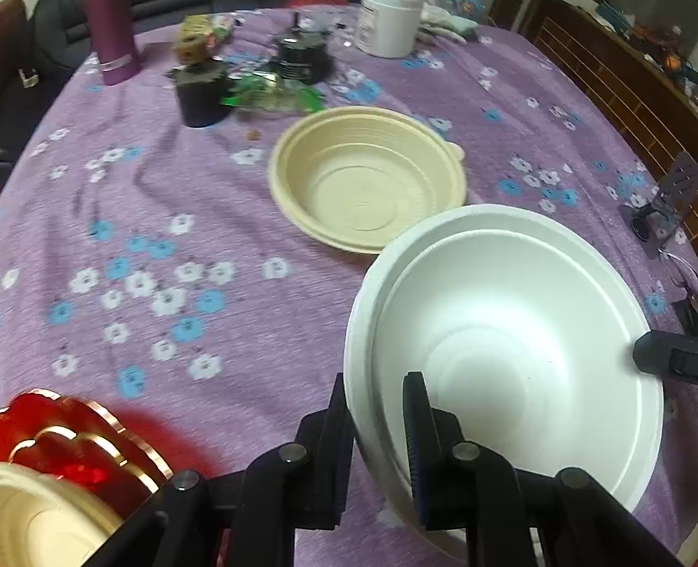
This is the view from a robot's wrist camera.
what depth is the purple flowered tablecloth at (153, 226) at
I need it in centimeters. Its depth is about 25.9 centimeters.
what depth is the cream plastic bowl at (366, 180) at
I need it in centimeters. Its depth is about 30.3 centimeters.
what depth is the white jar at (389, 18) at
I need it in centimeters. Its depth is about 36.9 centimeters.
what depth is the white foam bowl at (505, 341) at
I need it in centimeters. Its depth is about 16.5 centimeters.
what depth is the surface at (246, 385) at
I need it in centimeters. Its depth is about 21.2 centimeters.
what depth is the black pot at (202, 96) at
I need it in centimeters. Its depth is about 29.3 centimeters.
